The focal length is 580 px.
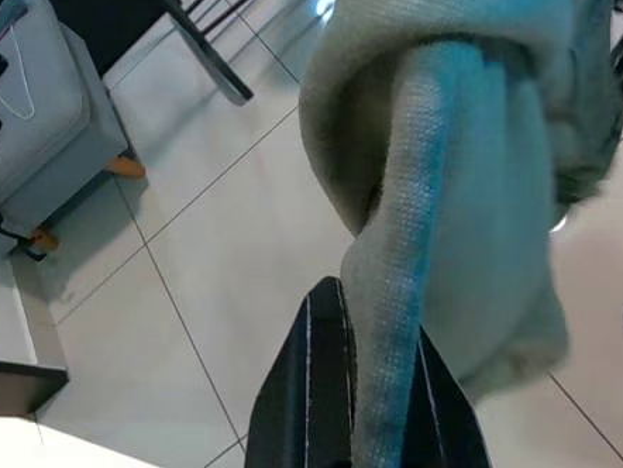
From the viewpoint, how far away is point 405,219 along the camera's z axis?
0.070m

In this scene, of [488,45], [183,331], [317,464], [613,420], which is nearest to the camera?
[317,464]

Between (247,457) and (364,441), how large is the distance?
1.6 cm

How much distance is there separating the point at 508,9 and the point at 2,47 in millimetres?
1435

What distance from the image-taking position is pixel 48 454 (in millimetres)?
1232

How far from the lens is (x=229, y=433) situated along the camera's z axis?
3.605 feet

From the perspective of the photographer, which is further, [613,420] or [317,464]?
[613,420]

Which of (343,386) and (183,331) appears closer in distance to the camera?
(343,386)

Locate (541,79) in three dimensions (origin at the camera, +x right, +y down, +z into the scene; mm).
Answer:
(42, -28, 104)

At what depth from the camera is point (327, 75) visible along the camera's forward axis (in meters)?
0.089

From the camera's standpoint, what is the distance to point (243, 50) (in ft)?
4.676

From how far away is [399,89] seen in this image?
0.080 meters

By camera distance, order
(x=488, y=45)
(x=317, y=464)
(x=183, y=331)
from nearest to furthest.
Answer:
(x=317, y=464), (x=488, y=45), (x=183, y=331)

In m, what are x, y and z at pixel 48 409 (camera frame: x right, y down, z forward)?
(-0.592, 0.395, 1.274)

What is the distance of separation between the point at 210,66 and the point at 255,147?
0.279 m

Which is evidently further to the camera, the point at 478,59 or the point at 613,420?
the point at 613,420

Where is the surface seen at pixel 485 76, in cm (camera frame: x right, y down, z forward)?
(2.7, -2.4, 8.7)

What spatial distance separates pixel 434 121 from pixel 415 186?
1.0 cm

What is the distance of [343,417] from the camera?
2.71 inches

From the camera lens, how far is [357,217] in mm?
119

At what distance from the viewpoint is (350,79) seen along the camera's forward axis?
3.45 inches
